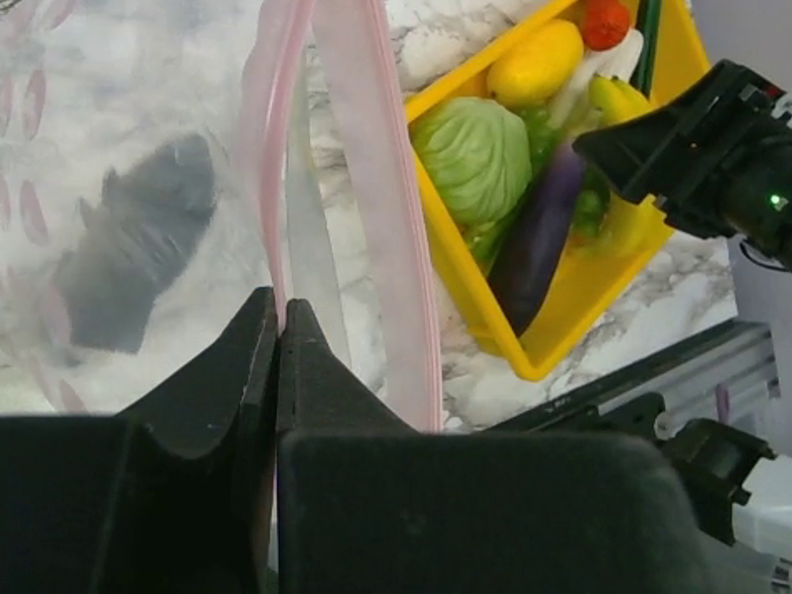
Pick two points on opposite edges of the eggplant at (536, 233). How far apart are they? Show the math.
True size ~ 4.3 cm
Endpoints: (513, 223), (563, 245)
Size in the image = sqrt((563 - 513)**2 + (245 - 223)**2) = 55 px
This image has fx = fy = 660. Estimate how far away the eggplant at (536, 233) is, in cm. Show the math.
Depth = focal length * true size / size in the image = 660 * 4.3 / 55 = 51.6 cm
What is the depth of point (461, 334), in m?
0.566
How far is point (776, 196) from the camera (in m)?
0.359
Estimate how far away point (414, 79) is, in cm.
55.1
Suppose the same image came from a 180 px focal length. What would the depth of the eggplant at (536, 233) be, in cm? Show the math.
Depth = focal length * true size / size in the image = 180 * 4.3 / 55 = 14.1 cm
